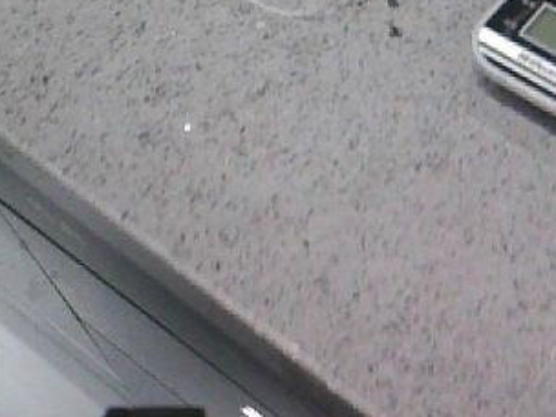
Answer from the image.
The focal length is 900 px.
farther from camera: pixel <520, 335> than pixel <505, 117>? Yes or no?
no
farther from camera: pixel <101, 57> than pixel <324, 366>? Yes or no?
yes
What's the spatial distance between pixel <505, 117> and pixel <496, 264>?
0.071 m
Find the distance between pixel <439, 346> and the camera.
0.328 m
Tell me the distance from the camera to pixel <220, 300>.
0.347 m
I want to know how far pixel <324, 366> is from pixel <439, 346>.
0.043 m
